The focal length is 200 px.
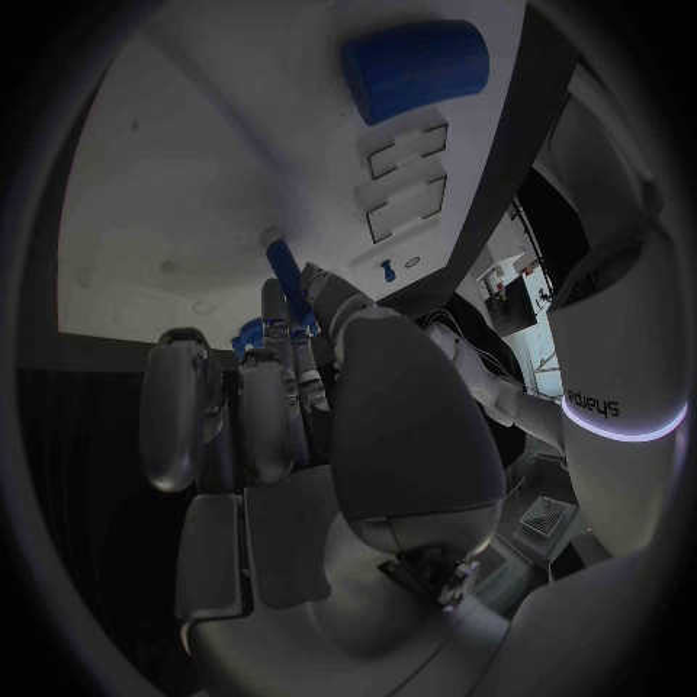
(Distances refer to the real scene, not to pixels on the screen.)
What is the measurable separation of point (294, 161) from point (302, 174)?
1.1cm

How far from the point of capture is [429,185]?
118 millimetres

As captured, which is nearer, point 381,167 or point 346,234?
point 381,167

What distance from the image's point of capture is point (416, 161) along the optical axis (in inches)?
4.06

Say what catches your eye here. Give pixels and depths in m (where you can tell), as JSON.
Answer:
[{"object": "peg", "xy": [286, 278], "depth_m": 0.128}, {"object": "board", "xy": [174, 190]}]

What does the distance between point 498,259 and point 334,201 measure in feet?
5.52

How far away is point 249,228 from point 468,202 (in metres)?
0.23

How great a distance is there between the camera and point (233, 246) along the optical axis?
0.11 m

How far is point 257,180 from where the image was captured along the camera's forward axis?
83 mm

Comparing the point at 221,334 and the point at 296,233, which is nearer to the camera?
the point at 296,233

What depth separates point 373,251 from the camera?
206 millimetres

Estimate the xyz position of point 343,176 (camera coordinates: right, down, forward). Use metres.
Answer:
(0.000, -0.093, 0.114)

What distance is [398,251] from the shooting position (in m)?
0.21

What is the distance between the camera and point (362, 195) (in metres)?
0.12

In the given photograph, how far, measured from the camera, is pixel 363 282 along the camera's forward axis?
25.8 cm

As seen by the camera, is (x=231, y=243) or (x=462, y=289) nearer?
(x=231, y=243)

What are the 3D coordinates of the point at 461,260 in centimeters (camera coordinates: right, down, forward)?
(23.9, -14.1, 34.1)

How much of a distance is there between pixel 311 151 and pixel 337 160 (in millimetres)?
18
